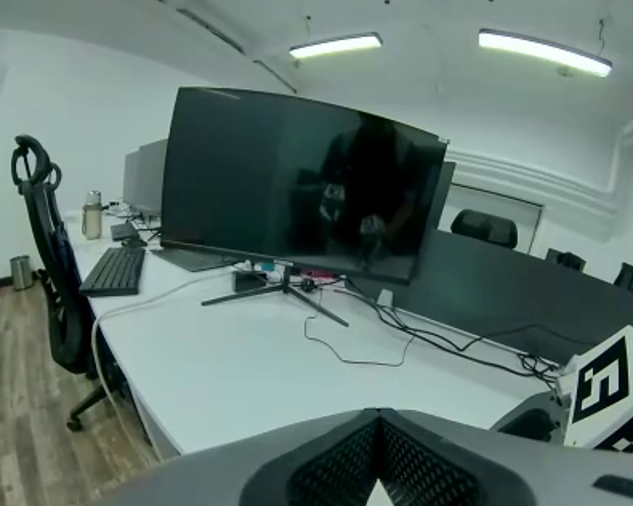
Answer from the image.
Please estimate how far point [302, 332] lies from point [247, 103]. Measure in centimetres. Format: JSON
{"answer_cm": 49.1}
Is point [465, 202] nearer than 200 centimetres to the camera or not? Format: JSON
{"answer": false}
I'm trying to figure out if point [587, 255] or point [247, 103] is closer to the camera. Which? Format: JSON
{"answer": "point [247, 103]"}
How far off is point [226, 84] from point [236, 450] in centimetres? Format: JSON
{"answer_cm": 431.8}
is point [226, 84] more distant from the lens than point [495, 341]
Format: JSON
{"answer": true}
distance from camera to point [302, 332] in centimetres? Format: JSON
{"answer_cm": 47.6}
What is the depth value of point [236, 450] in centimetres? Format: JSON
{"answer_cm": 6.8}
